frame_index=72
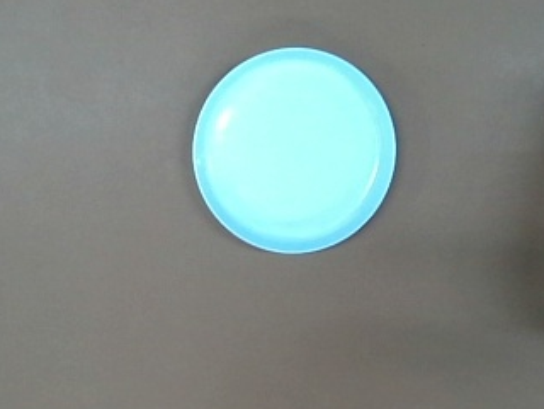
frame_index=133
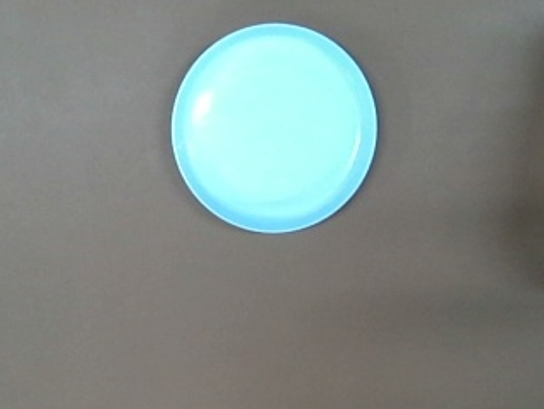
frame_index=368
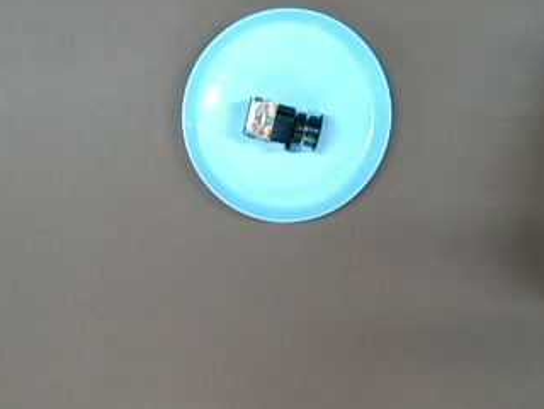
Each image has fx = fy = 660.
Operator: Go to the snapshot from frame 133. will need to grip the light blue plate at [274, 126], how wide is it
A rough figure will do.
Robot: My estimate is 19 cm.
